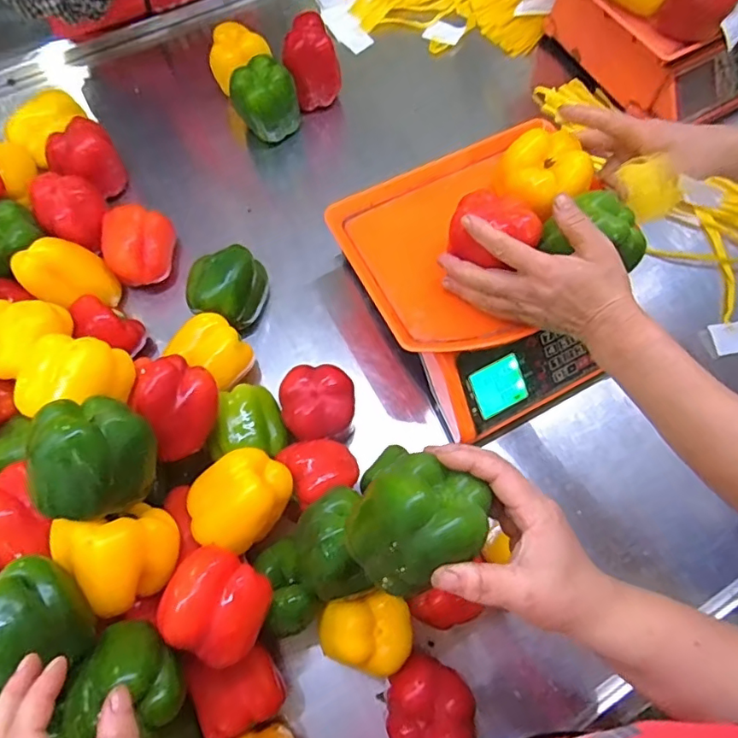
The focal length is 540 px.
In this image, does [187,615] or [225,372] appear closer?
[187,615]

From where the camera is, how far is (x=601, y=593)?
0.33 metres

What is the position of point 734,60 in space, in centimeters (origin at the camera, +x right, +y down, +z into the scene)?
(50.4, -42.5, 72.9)

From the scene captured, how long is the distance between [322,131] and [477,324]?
0.43 metres

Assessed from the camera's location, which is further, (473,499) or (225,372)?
(225,372)

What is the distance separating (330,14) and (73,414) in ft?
2.42

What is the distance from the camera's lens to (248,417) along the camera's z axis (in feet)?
1.74

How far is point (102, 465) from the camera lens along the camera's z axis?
0.41m

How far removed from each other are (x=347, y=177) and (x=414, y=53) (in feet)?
0.81

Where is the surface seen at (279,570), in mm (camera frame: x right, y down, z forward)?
(-80, 181, 483)

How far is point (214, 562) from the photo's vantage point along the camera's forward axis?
0.41 metres

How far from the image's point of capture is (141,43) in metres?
0.86

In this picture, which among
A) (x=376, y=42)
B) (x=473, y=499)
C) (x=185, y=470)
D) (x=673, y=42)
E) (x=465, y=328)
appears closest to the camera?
(x=473, y=499)

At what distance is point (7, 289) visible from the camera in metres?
0.60

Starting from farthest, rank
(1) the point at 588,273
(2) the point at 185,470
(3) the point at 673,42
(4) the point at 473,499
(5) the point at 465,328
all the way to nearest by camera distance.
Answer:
1. (3) the point at 673,42
2. (2) the point at 185,470
3. (5) the point at 465,328
4. (1) the point at 588,273
5. (4) the point at 473,499

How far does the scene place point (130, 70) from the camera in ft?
2.81

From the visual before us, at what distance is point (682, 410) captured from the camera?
16.37 inches

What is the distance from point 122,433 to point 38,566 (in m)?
0.11

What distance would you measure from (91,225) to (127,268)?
0.07 metres

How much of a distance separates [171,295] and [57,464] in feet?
1.16

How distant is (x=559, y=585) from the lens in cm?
32.7

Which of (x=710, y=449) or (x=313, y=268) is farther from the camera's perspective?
(x=313, y=268)

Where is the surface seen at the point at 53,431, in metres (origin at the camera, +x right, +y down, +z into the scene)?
(-0.228, 0.045, 0.392)
